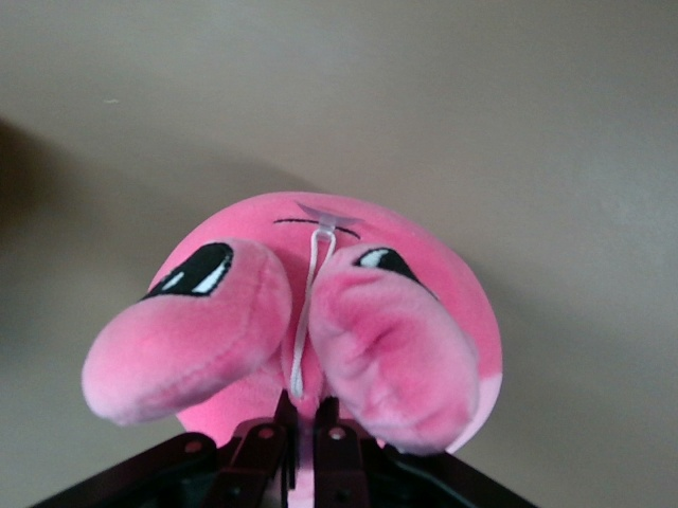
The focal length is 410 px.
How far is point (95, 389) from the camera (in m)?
0.093
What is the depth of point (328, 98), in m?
0.304
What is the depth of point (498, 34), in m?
0.283
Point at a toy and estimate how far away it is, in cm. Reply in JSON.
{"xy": [316, 296], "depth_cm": 11.7}
